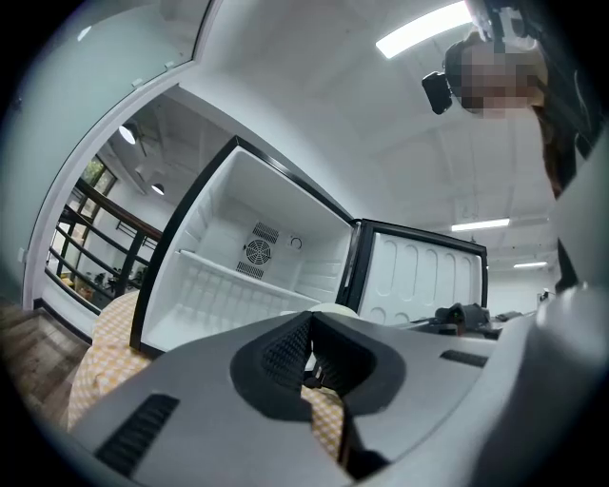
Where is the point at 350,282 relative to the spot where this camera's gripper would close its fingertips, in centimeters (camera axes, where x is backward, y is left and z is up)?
(-23.5, -10.1, -4.4)

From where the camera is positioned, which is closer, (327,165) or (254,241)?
(254,241)

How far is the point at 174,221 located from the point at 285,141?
1.633 meters

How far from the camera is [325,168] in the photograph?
1759mm

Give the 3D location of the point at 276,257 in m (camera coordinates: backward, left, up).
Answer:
(-0.499, 0.108, -0.050)

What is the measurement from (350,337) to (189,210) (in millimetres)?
279

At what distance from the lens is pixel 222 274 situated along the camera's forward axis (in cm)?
39.6

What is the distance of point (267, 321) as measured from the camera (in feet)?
0.284

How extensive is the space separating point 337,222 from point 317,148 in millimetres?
1762

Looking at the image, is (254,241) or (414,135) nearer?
(254,241)

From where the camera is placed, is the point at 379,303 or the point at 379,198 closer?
the point at 379,303

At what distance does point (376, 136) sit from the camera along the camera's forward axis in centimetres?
204.0

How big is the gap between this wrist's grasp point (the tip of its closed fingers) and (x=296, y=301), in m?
0.393

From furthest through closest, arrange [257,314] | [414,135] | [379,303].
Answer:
1. [414,135]
2. [257,314]
3. [379,303]

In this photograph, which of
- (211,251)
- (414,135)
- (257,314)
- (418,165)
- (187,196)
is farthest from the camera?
(418,165)

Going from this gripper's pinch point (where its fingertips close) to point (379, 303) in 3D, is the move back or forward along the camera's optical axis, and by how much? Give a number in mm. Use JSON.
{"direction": "forward", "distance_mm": 201}

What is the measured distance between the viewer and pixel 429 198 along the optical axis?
2.663 metres

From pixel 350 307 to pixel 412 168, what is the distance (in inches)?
127.33

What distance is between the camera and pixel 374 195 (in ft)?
8.354

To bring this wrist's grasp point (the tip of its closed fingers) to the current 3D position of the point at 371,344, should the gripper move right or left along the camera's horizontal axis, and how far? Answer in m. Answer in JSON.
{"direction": "right", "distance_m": 0.024}

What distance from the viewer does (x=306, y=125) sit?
1.642 meters

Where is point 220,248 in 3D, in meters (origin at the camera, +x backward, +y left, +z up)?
(-0.397, 0.263, -0.017)

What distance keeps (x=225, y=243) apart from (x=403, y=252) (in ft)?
1.679

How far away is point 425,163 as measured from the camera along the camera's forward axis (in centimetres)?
206.2

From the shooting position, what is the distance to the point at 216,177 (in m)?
0.230

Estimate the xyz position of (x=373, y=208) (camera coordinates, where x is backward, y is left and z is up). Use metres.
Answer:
(-2.474, -1.221, 0.633)

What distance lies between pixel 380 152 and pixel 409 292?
2.923 metres
